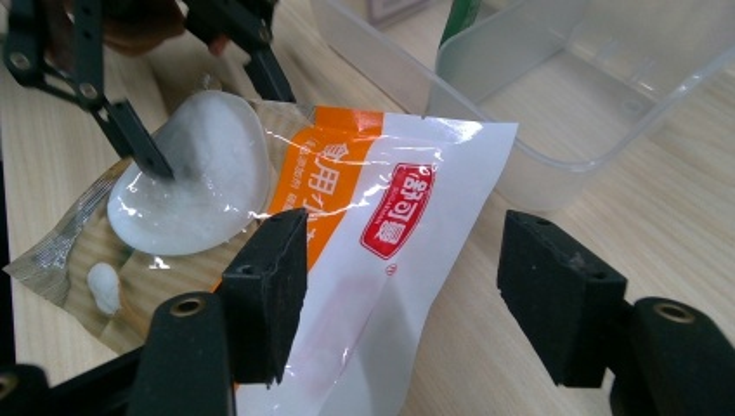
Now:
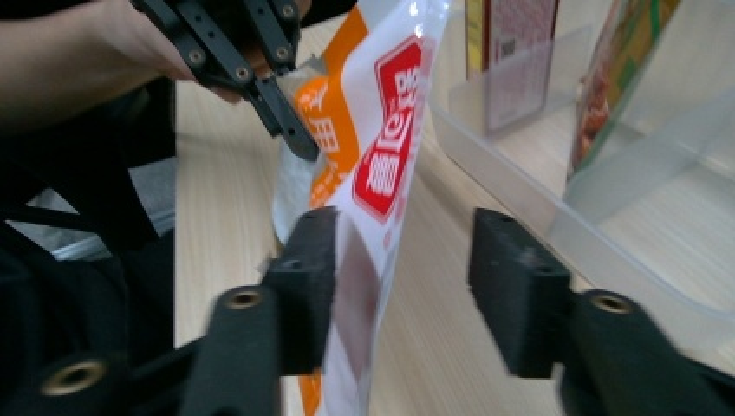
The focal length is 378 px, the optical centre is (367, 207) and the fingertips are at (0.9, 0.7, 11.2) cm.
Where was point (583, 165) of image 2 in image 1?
[450, 32]
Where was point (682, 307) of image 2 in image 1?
[534, 163]
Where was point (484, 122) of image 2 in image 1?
[368, 9]
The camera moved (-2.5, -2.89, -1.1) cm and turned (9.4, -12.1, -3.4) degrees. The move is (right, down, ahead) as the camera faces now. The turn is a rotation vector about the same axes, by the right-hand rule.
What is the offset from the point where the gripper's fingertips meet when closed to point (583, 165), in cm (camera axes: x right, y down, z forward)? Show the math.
Same point in image 1: (450, 32)
Lens distortion: small
Without the rotation = (450, 32) rotated by (-9.4, 12.1, 3.4) degrees = (540, 101)
Parallax in y = 101 - 165 = -64 px
Pixels from centre = 101 - 207 = -106 px
Depth = (focal length * move down - pixels from centre * move ahead) / parallax = (378 * (-2.89) - (-106) * (-1.1)) / (-64) = (-1092.42 - 116.6) / (-64) = -1209.02 / (-64) = 18.9 cm
Right of the camera = (x - centre x) * depth / focal length = (583 - 367) * 18.9 / 378 = 10.8 cm
Down from the camera = (y - centre y) * depth / focal length = (165 - 207) * 18.9 / 378 = -2.1 cm
From the fingertips = (right, down, depth) - fingertips = (10.8, -2.1, 18.9) - (0.9, 0.7, 11.2) = (9.9, -2.8, 7.7) cm
Would closing now pinch that exact spot? no
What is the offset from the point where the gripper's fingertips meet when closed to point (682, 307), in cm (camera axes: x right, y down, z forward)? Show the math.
Same point in image 1: (534, 163)
Lens distortion: small
Without the rotation = (534, 163) rotated by (-9.4, 12.1, 3.4) degrees = (641, 238)
Parallax in y = 238 - 307 = -69 px
Pixels from centre = 238 - 207 = 31 px
Depth = (focal length * move down - pixels from centre * move ahead) / parallax = (378 * (-2.89) - 31 * (-1.1)) / (-69) = (-1092.42 - (-34.1)) / (-69) = -1058.32 / (-69) = 15.3 cm
Right of the camera: about 12.9 cm
Down from the camera: about 4.1 cm
From the fingertips = (right, down, depth) - fingertips = (12.9, 4.1, 15.3) - (0.9, 0.7, 11.2) = (12.0, 3.4, 4.1) cm
Would closing now pinch that exact spot? no
